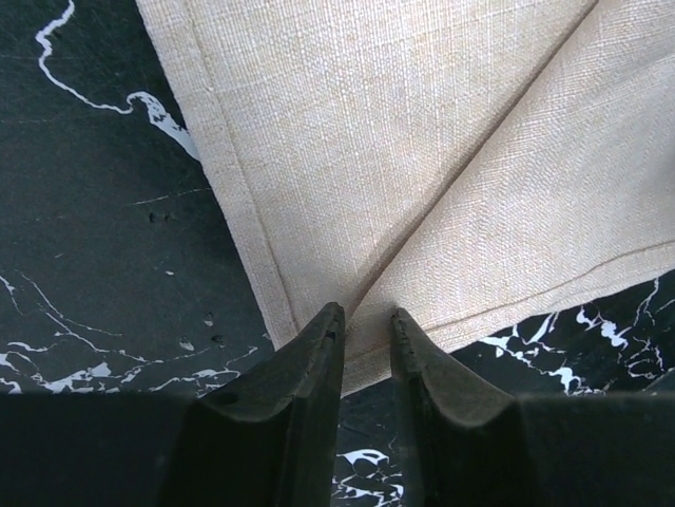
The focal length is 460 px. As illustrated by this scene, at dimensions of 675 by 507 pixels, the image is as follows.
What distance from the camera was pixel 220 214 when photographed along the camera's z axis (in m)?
0.134

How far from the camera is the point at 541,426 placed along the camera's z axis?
0.102 ft

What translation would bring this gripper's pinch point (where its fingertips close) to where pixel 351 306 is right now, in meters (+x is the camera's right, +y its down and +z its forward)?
(-0.004, -0.001, 0.011)

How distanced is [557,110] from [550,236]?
47 millimetres

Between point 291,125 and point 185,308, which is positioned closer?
point 291,125

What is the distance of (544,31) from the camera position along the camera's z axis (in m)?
0.124

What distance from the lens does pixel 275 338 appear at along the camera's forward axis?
156 mm

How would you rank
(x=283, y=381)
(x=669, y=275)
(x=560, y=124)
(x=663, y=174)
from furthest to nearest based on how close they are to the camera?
(x=669, y=275) > (x=663, y=174) > (x=560, y=124) > (x=283, y=381)

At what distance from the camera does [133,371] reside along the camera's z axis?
158 mm

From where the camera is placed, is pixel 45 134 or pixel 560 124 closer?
pixel 45 134

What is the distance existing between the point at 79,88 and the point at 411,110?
82 millimetres

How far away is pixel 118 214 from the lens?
0.126 metres

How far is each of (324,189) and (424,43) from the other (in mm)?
47

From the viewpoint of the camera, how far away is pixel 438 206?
0.145 meters

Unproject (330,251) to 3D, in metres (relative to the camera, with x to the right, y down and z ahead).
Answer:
(-0.002, 0.000, 0.146)

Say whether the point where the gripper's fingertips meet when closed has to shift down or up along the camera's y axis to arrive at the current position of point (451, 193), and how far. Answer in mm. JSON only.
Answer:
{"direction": "up", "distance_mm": 38}

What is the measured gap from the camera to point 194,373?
0.543 ft

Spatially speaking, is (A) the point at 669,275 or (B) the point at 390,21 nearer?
(B) the point at 390,21

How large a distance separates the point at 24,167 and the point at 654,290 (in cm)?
26.0

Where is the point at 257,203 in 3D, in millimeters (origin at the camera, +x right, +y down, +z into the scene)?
(-22, -14, 130)

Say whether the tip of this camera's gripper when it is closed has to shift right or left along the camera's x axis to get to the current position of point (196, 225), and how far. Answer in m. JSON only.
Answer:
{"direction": "left", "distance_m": 0.049}

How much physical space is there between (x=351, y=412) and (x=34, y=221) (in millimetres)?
142

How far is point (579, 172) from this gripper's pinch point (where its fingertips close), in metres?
0.087

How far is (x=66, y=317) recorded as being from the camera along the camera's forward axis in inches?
5.50

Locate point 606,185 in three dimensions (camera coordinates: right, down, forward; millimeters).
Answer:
(97, -25, 157)

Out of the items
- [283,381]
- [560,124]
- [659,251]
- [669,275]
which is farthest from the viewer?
[669,275]

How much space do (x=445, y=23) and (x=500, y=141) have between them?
3.9 cm
